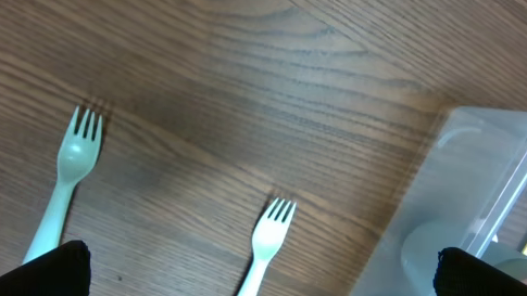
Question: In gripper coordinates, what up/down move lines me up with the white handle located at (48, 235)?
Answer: Down: 10.6 centimeters

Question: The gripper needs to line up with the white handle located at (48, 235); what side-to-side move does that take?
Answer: Left: 15.7 centimeters

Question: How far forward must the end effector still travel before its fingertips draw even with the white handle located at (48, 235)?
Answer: 12.5 centimeters

